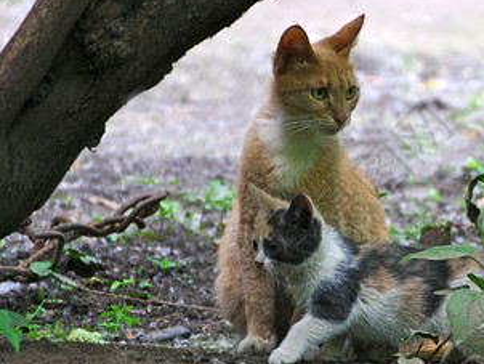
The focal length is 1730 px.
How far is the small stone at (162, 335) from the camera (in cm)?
777.7
